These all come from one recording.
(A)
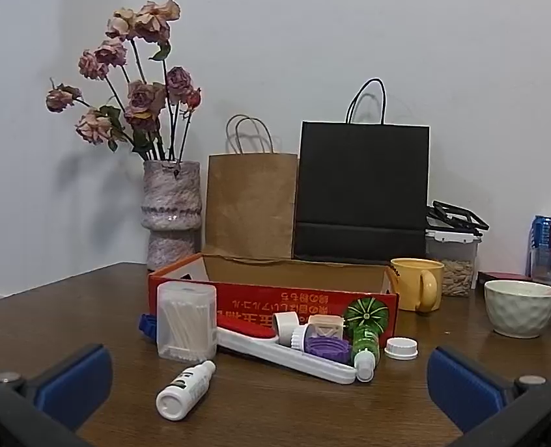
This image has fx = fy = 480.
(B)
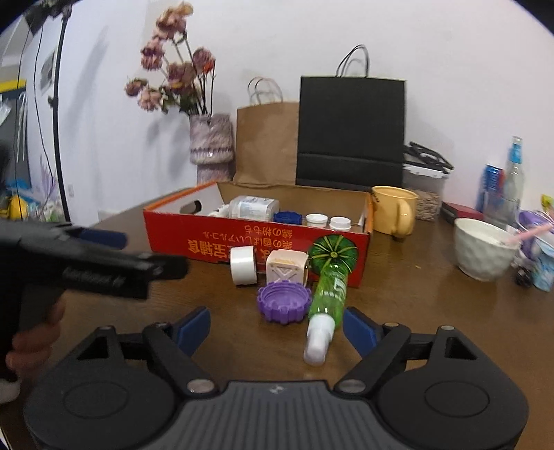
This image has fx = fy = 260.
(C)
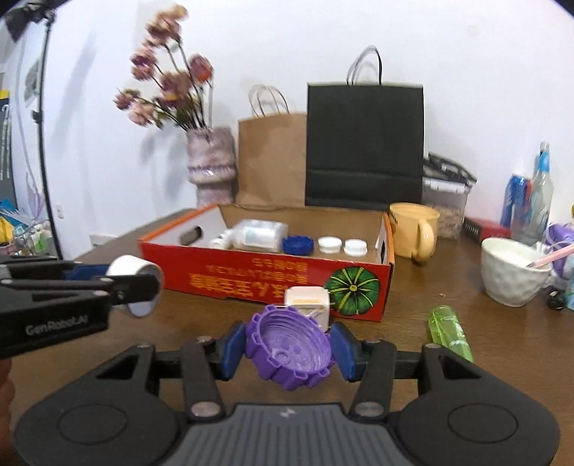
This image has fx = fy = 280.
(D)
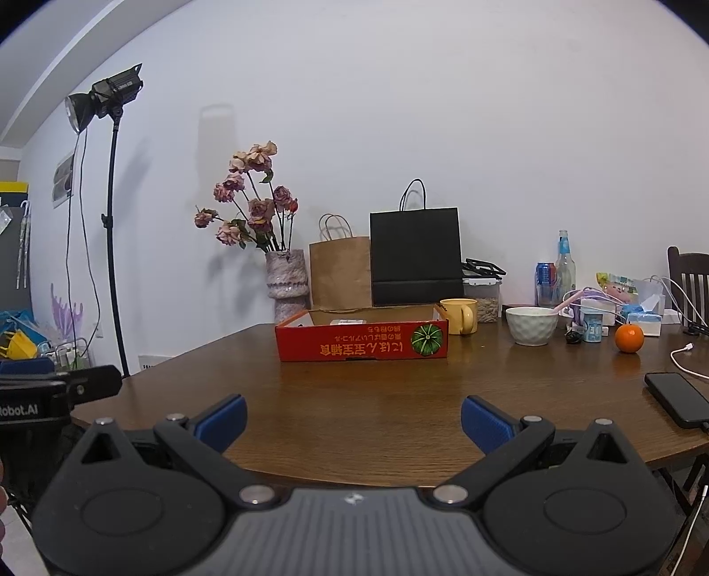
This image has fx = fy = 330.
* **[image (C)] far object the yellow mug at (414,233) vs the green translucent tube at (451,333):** yellow mug
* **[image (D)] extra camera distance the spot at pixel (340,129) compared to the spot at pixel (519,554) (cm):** 93.9
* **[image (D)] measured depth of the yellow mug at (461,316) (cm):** 75.2
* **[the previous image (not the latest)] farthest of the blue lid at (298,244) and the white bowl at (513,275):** blue lid
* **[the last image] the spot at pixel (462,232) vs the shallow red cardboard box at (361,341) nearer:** shallow red cardboard box at (361,341)
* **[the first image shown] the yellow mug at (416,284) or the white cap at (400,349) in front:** white cap
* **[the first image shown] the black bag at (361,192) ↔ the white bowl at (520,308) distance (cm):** 39.9
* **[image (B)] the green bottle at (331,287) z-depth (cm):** 24.9
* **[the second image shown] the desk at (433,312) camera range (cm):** 25.1
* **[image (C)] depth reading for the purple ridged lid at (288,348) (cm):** 13.0
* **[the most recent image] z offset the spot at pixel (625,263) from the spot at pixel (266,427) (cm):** 44.8
